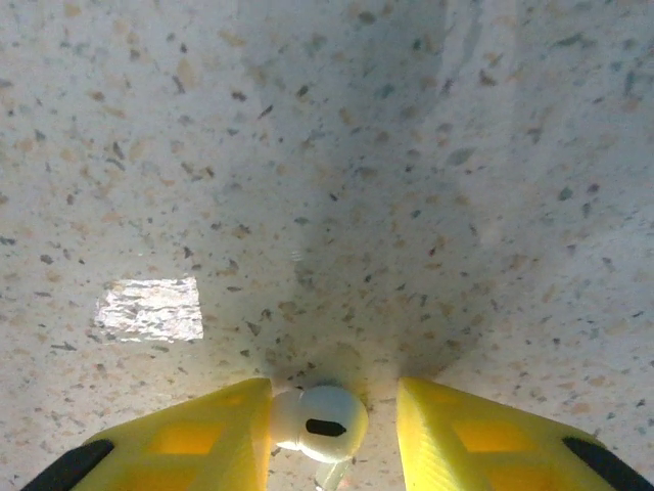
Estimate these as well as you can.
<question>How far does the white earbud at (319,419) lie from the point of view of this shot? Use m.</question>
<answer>0.086</answer>
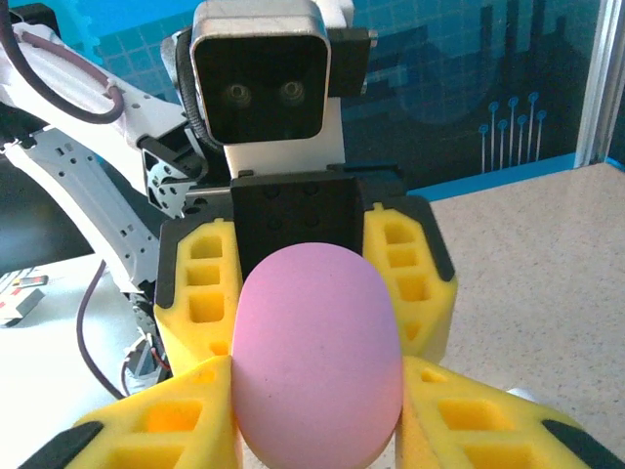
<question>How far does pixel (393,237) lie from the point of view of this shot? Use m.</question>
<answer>0.143</answer>
